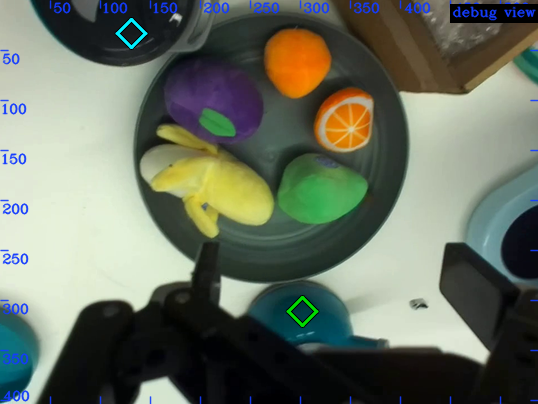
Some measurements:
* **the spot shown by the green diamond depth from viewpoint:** 40.6 cm
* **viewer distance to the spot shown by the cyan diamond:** 27.7 cm
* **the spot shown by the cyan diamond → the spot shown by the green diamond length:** 28.7 cm
